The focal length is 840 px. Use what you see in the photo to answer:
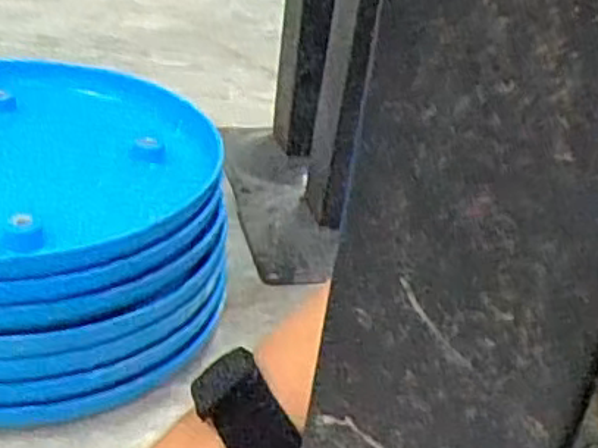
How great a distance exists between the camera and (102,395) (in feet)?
1.779

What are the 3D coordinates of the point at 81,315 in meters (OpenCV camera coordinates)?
(-0.131, 0.055, 0.506)

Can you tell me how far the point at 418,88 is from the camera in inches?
5.92

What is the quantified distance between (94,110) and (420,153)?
54.6 centimetres

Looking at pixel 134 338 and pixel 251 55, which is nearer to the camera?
pixel 134 338

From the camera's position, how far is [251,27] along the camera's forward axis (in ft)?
4.244

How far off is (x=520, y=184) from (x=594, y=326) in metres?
0.026

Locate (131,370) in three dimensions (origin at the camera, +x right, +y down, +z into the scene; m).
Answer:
(-0.109, 0.095, 0.547)

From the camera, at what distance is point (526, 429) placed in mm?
154

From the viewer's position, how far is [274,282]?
723 millimetres

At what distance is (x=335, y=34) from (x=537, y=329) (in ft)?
1.944

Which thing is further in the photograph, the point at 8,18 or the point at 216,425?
the point at 8,18

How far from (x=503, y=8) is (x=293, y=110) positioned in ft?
2.507

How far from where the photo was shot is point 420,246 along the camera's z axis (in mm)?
160

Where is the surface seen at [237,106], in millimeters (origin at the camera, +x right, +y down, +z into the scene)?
(-78, -149, 1056)

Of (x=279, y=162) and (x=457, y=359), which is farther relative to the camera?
(x=279, y=162)

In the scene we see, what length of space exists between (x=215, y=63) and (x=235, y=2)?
295 mm

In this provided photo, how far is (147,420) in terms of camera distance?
565mm

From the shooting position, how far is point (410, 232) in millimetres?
162

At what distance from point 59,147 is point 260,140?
0.359 meters

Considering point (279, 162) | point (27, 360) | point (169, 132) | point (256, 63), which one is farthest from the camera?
point (256, 63)

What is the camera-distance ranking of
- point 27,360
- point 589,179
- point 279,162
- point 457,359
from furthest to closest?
1. point 279,162
2. point 27,360
3. point 457,359
4. point 589,179

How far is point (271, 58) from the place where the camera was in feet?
3.900
